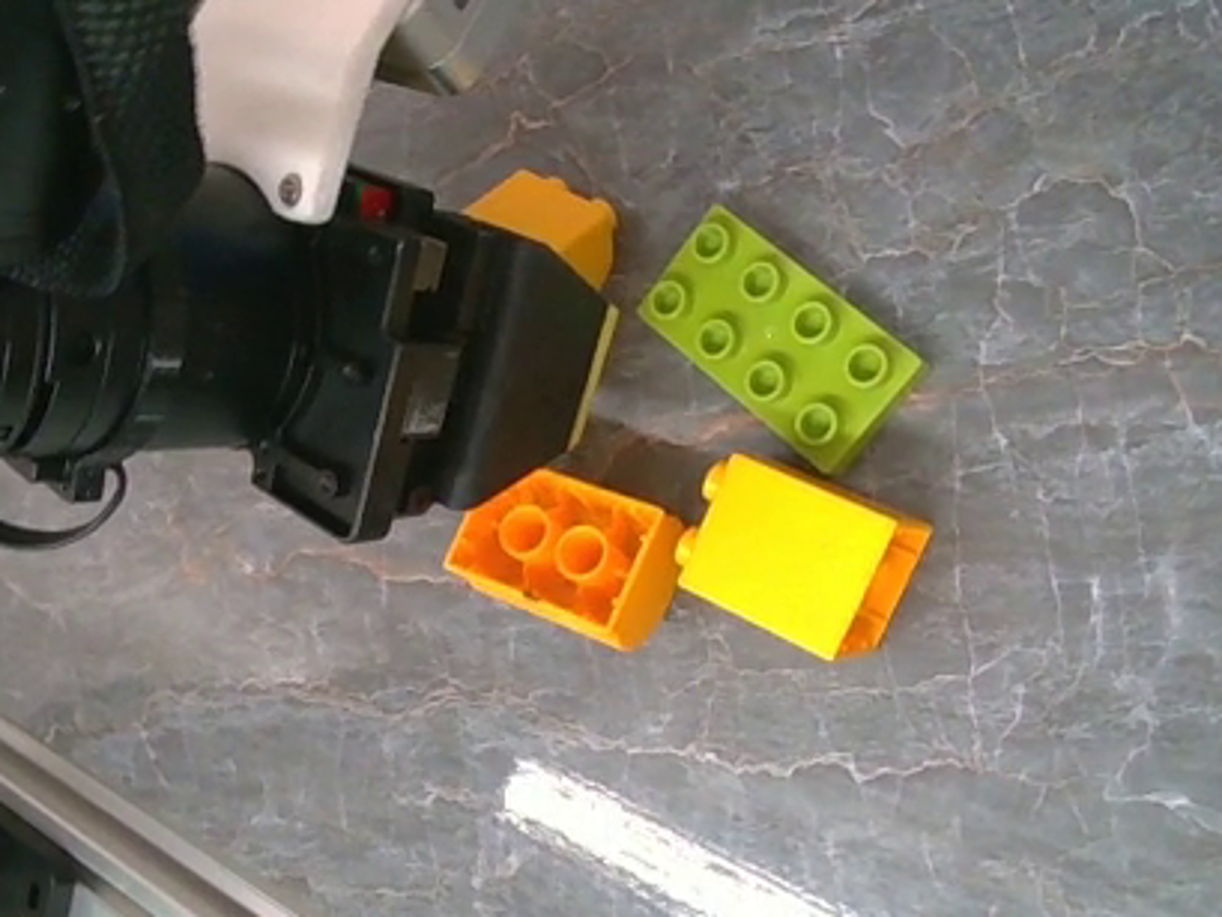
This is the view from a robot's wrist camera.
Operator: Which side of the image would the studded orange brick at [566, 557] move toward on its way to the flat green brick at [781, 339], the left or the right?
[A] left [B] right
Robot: [B]
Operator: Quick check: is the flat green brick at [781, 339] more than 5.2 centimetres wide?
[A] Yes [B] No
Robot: [B]
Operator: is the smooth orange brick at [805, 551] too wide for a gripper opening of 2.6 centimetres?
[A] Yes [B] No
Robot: [A]
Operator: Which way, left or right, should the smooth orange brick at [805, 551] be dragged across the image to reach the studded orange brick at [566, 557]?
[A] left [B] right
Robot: [A]
